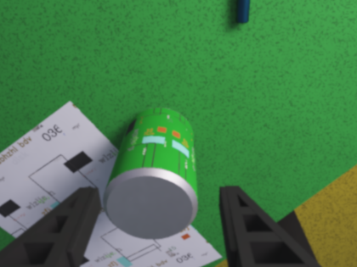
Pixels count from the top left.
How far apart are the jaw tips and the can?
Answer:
10.7 centimeters
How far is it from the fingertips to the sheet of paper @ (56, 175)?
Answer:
28.5 centimeters
